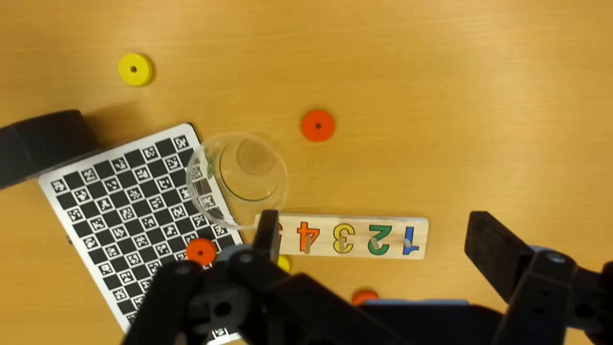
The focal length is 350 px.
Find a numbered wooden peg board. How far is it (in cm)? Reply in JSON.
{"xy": [341, 235], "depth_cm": 44.2}
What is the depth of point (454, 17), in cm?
38.2
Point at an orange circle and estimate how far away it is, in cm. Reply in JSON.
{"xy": [318, 121], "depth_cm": 40.7}
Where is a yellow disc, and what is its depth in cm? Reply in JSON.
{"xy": [135, 67], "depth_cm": 39.4}
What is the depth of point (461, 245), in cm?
45.5
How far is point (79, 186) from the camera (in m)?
0.428
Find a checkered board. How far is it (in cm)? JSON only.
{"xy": [132, 221], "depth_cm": 44.1}
